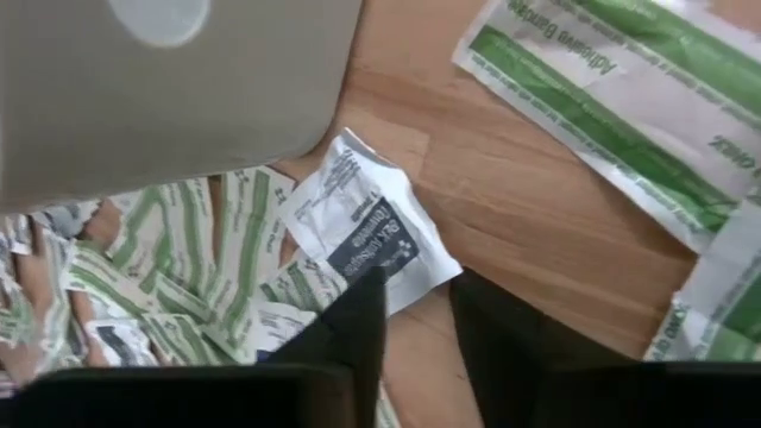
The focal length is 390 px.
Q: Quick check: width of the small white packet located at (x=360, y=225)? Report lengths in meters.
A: Approx. 0.054 m.
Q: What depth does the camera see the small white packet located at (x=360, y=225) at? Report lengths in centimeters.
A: Approx. 12.3 cm.
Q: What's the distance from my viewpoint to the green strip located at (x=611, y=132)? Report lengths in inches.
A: Approx. 3.3 in.
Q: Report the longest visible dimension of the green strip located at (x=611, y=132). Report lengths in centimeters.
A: Approx. 6.7 cm.
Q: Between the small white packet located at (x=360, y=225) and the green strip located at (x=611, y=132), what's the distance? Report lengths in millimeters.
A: Approx. 73 mm.
